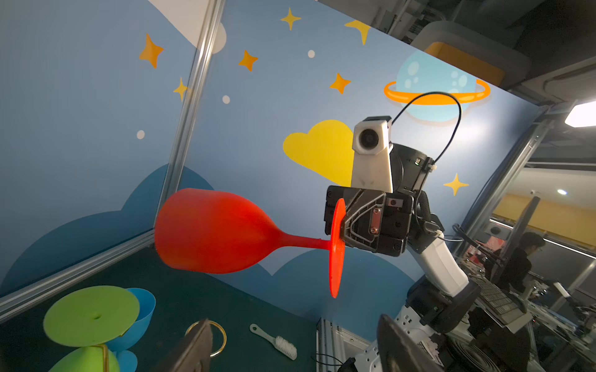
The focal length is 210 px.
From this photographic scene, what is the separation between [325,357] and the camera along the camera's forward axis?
2.241 ft

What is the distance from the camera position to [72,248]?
1.691ft

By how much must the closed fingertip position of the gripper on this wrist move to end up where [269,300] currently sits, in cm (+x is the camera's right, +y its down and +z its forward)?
(-9.6, 30.9, 76.8)

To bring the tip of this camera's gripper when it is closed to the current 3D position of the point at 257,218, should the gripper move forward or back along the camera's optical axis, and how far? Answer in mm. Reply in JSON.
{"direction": "forward", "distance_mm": 99}

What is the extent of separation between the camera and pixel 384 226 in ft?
0.806

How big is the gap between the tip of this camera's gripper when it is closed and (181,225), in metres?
0.141

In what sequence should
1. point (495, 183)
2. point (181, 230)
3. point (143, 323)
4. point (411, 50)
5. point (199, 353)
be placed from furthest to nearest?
point (495, 183), point (411, 50), point (143, 323), point (181, 230), point (199, 353)

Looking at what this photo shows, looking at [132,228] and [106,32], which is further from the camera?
[132,228]

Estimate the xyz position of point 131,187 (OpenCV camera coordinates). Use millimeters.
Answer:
(-477, -54, 616)

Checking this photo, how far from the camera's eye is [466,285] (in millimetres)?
426

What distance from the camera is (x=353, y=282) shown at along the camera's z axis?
809 millimetres

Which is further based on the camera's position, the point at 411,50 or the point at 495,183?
the point at 495,183

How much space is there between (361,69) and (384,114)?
0.482ft

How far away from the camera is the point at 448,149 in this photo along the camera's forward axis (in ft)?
2.223

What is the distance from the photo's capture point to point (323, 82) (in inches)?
26.22

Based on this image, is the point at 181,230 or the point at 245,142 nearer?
the point at 181,230

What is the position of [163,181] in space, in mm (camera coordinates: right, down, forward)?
(-465, -85, 750)

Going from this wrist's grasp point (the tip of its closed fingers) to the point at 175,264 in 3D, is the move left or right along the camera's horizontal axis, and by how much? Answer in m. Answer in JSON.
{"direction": "left", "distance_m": 0.111}

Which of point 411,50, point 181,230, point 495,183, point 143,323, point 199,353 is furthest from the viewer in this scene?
point 495,183

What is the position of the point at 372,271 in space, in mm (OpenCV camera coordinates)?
(297, 229, 791)

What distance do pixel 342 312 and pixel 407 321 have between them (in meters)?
0.383

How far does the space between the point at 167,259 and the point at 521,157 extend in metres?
0.949

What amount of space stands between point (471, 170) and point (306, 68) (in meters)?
0.617

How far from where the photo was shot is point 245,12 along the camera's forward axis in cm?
64.1

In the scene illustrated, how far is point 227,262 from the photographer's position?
0.613 feet

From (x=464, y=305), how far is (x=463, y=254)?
1.177 feet

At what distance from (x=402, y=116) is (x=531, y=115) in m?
0.375
